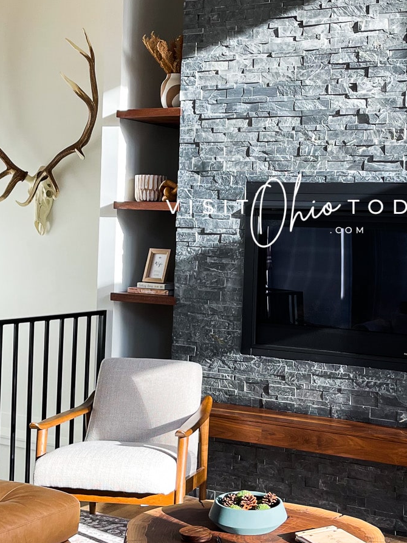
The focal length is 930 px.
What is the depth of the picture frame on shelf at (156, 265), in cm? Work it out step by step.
Edge pixels: (162, 248), (149, 287)
Actual size ≈ 21.9 cm
Size in the image = √((162 - 149)² + (287 - 248)²) = 41 px
Depth = focal length · actual size / size in the image = 930 · 21.9 / 41 = 496.8 cm
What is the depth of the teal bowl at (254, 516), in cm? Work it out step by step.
Edge pixels: (209, 514), (287, 514)
Actual size ≈ 22.7 cm
Size in the image = 287 - 209 = 78 px
Depth = focal length · actual size / size in the image = 930 · 22.7 / 78 = 270.7 cm
